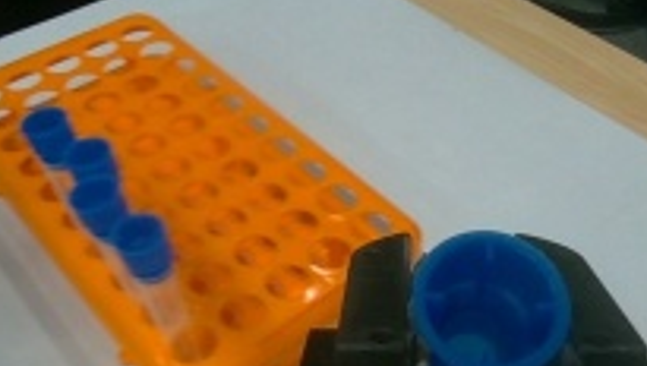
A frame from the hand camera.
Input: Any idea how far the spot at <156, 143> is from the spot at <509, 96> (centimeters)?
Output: 22.1
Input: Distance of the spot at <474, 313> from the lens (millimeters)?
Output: 84
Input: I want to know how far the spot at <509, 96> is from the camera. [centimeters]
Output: 43.6
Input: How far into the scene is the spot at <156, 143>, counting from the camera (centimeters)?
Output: 35.2
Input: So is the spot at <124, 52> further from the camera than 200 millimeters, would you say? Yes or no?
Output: Yes.
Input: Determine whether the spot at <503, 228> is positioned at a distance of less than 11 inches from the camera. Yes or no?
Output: No.
